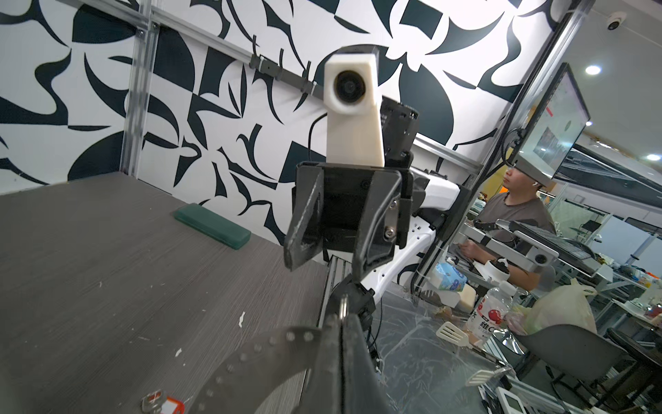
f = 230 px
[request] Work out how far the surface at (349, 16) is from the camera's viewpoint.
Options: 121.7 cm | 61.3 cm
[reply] 61.3 cm
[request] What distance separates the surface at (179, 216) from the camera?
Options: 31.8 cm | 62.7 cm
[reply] 62.7 cm
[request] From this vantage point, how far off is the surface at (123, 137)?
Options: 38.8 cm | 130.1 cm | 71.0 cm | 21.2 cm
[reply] 71.0 cm
